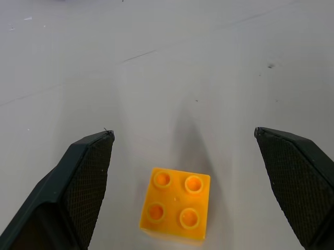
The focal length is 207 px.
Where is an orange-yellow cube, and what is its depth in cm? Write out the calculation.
Pixel: (176, 210)
Edge pixels: (144, 199), (207, 210)
Size in pixels = sqrt((207 - 144)**2 + (210 - 199)**2) = 64 px
Actual size ~ 3.4 cm
Distance from the camera = focal length * actual size / size in pixels = 207 * 3.4 / 64 = 11.0 cm
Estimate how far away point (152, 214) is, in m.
0.11
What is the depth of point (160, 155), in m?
0.16
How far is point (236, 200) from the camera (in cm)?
13.4
